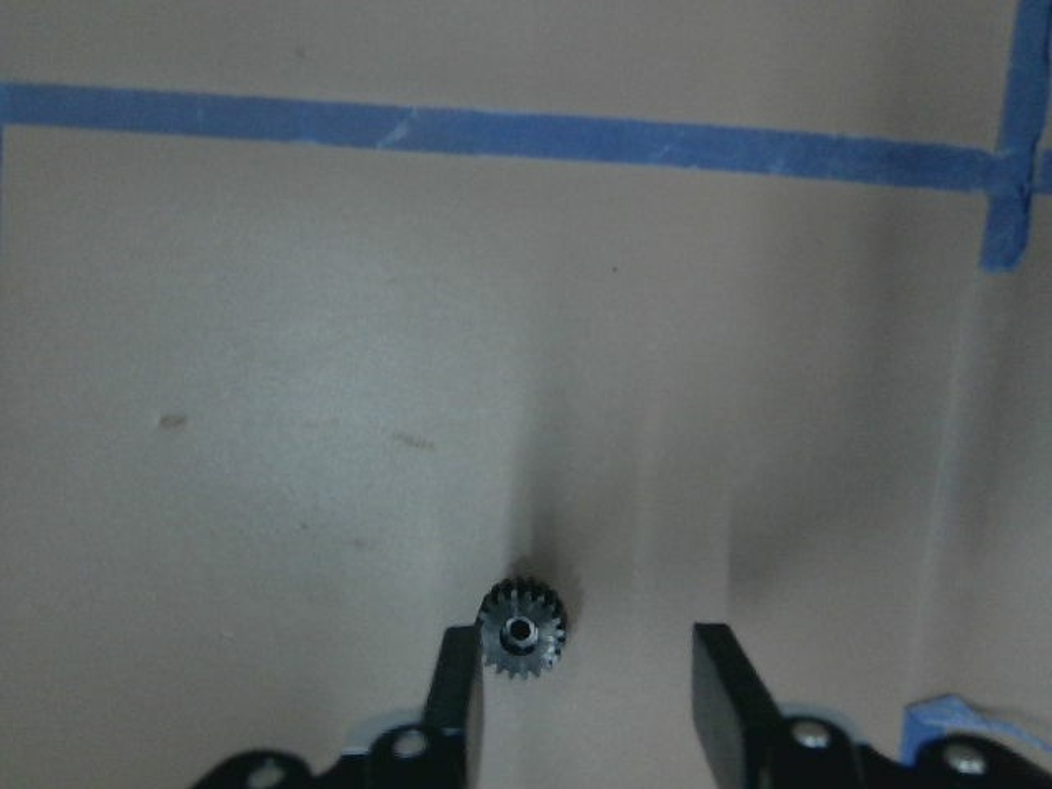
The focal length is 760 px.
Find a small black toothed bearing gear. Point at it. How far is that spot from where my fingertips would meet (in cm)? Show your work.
Where the fingertips would meet: pixel (585, 669), depth ~ 16.0 cm
Small black toothed bearing gear: pixel (520, 612), depth ~ 17.6 cm
Forward = object depth - fingertip depth = 17.6 - 16.0 = 1.6 cm
Right of the fingertips ~ -1.4 cm
Down from the fingertips ~ -0.8 cm
Distance = sqrt(forward**2 + right**2 + down**2) = sqrt(1.6**2 + (-1.4)**2 + (-0.8)**2) = 2.3 cm
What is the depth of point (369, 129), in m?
0.179
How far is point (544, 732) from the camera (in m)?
0.191
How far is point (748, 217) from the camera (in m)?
0.175
